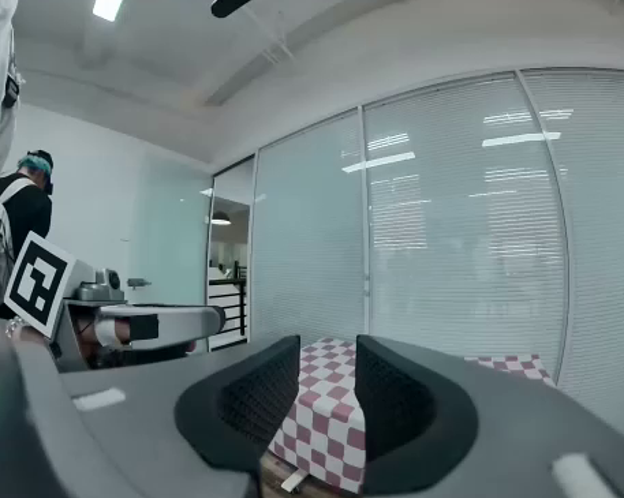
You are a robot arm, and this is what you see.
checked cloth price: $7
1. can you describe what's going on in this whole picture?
it's a wide, distorted view past a dark gripper in a room with glass partition walls and blinds. a checked cloth shows between and beside the jaws, and another device with a black and white square marker is on the left. a person in dark clothes is at the left edge, near an open doorway.
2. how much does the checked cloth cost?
the checked cloth costs $7.
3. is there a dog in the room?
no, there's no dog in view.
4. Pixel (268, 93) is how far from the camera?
1.91 m
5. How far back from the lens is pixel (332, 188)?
1.36 m
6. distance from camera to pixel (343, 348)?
1.10 m
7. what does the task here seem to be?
using handheld grippers, maybe recording a demo
